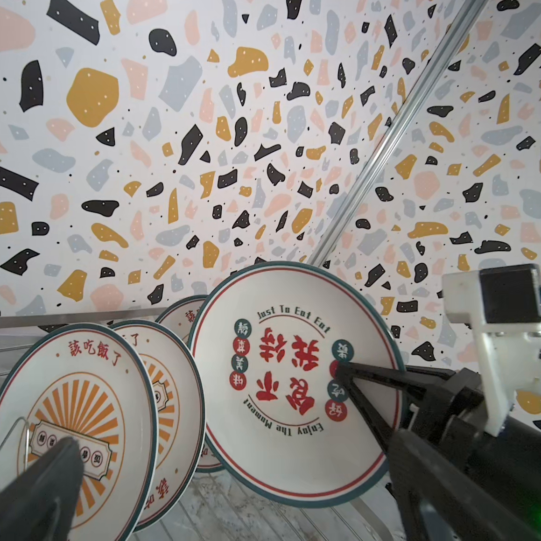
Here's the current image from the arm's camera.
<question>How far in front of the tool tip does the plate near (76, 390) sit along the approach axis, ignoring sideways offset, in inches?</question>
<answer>5.8 inches</answer>
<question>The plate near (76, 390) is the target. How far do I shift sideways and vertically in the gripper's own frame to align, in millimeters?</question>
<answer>138 millimeters to the left / 122 millimeters down</answer>
